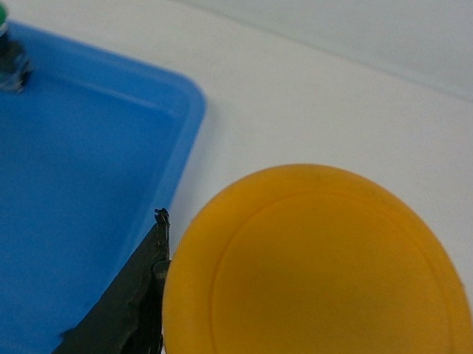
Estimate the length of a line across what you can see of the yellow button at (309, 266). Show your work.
Actual size ≈ 4.9 cm
Opposite edges: (170, 266), (453, 266)
Size in the image = 453 − 170 = 283 px
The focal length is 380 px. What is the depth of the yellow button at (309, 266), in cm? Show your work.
Distance = focal length × actual size ÷ size in the image = 380 × 4.9 ÷ 283 = 6.6 cm
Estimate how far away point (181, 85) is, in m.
0.329
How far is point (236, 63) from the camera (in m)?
0.398
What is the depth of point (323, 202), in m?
0.065
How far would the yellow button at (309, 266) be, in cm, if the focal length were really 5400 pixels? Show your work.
Distance = focal length × actual size ÷ size in the image = 5400 × 4.9 ÷ 283 = 93.5 cm
